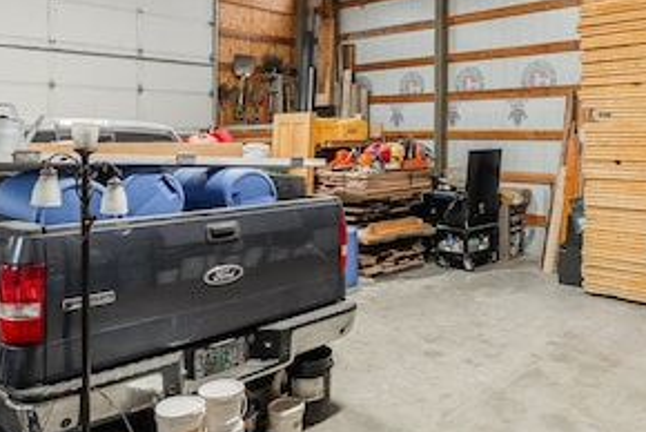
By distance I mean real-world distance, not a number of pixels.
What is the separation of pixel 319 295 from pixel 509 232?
17.3ft

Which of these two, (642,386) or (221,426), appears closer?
(221,426)

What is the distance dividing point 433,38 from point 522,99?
1987 mm

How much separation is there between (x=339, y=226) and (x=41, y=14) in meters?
7.09

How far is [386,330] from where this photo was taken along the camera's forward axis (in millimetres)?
5190

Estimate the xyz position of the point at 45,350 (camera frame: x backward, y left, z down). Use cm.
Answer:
(-242, 98, 47)

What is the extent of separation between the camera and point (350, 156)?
7.94 metres

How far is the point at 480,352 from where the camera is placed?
454cm

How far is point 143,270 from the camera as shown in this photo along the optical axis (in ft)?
8.56

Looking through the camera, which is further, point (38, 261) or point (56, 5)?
point (56, 5)

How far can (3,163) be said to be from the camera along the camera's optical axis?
253 centimetres

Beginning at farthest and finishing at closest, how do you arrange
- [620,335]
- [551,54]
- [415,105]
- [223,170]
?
[415,105], [551,54], [620,335], [223,170]

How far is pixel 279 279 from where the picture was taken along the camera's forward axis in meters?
3.11

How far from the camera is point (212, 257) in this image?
280cm

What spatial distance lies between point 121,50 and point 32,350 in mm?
7825

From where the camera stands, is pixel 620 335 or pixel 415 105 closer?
pixel 620 335

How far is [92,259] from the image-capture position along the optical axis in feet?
8.11

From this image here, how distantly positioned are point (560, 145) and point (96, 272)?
6743 mm

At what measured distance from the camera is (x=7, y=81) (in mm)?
8459

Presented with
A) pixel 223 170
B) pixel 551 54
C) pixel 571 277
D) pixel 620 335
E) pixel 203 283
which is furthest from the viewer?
pixel 551 54

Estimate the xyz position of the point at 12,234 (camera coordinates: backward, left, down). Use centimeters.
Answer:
(-239, 111, 5)

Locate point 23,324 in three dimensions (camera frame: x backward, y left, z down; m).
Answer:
(-2.39, 1.05, 0.37)

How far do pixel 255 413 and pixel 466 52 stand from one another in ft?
22.9
